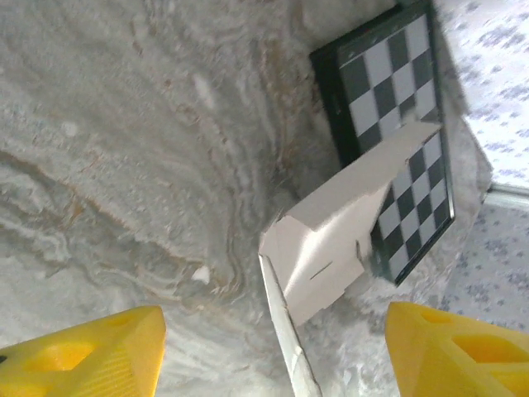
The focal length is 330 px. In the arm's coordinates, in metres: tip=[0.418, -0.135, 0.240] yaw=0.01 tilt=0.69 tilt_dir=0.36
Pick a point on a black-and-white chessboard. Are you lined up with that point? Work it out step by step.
Black-and-white chessboard: pixel (397, 116)
Spot straight below the gripper: (108, 195)
Offset right in the picture ≈ 0.330 m
Offset up in the picture ≈ 0.065 m
Picture right, in the arm's axes = (cos(yaw), sin(yaw)) = (cos(0.01), sin(0.01)) = (1.000, 0.010)
Picture up, in the arm's axes = (-sin(yaw), cos(yaw)) = (-0.010, 1.000)
Move = offset right × picture right + offset up × picture up = 0.330 × (1.000, 0.010) + 0.065 × (-0.010, 1.000) = (0.329, 0.068) m
Target = tip + move = (0.418, -0.135) + (0.329, 0.068) = (0.747, -0.067) m
Length of the move = √(0.329² + 0.068²) = 0.336 m
Lined up (within 0.02 m)? 0.336 ≥ 0.02, so no
